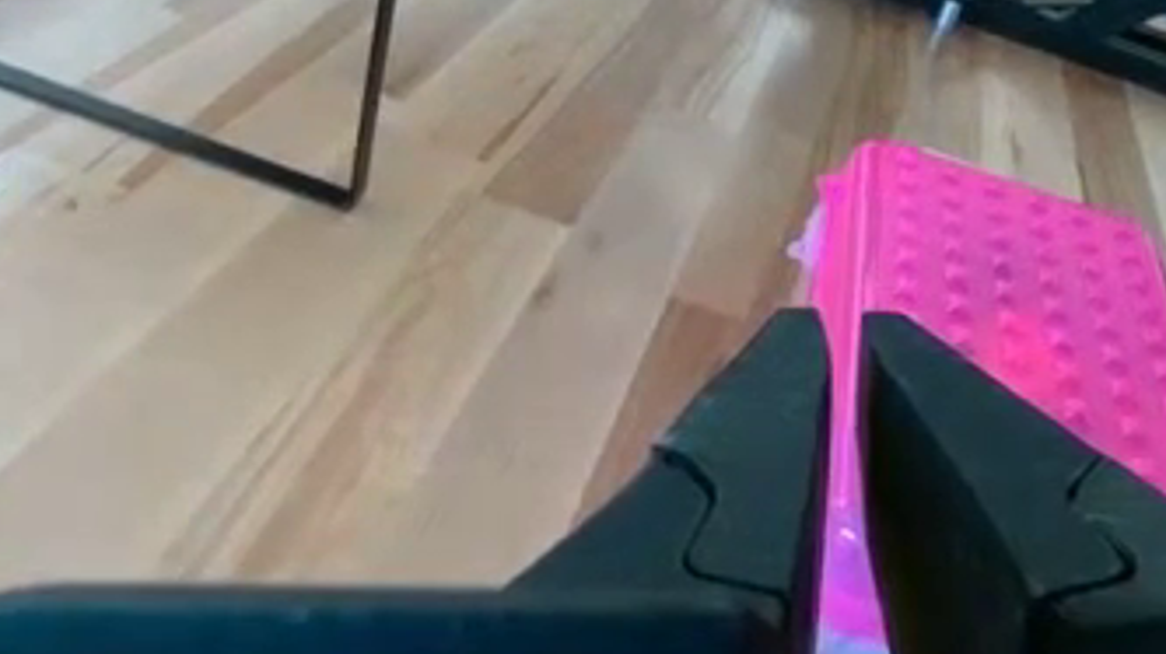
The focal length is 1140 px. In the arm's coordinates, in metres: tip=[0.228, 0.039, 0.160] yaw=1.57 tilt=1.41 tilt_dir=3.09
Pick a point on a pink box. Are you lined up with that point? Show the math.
Pink box: at (947, 246)
Spot straight below the gripper: below the image
Gap right in the image ≈ 0.089 m
Gap up in the image ≈ 0.232 m
Image right, in the arm's axes = (cos(yaw), sin(yaw)) = (cos(1.57), sin(1.57)) = (0.001, 1.000)
Image up, in the arm's axes = (-sin(yaw), cos(yaw)) = (-1.000, 0.001)
Move = gap right × image right + gap up × image up = 0.089 × (0.001, 1.000) + 0.232 × (-1.000, 0.001) = (-0.232, 0.089) m
Goal = tip + move = (0.228, 0.039) + (-0.232, 0.089) = (-0.004, 0.128) m
Distance to move = √((-0.232)² + 0.089²) = 0.248 m
Lined up (within 0.02 m)? 0.248 ≥ 0.02, so no
